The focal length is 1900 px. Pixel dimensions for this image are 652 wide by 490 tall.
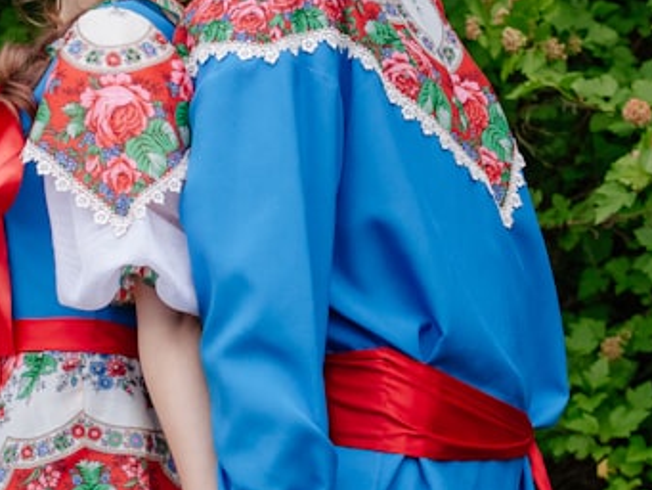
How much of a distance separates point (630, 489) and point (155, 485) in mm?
1856

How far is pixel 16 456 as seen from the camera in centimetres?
192

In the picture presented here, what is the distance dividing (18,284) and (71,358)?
109mm

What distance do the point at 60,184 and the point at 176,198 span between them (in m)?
0.12

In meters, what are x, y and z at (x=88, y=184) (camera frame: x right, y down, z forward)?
(-0.23, -0.06, 1.84)

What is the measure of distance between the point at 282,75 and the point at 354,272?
216 millimetres

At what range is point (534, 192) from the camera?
3.88 metres

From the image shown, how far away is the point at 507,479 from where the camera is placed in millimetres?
2009

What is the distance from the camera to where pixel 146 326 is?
186 centimetres

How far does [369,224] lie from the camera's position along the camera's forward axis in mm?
1895

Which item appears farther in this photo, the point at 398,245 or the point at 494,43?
the point at 494,43

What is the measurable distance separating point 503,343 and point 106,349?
0.41m

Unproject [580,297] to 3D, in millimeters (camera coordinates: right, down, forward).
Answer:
(495, 102, 3735)

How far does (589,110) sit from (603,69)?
131 millimetres

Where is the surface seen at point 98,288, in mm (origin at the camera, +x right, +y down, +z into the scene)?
(-219, 41, 1826)

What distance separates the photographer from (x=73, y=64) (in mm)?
1910

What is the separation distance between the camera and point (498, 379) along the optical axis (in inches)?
77.0

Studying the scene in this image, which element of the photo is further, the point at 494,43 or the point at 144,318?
the point at 494,43

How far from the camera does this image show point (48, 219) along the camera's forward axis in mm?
1956

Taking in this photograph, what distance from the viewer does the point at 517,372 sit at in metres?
1.97
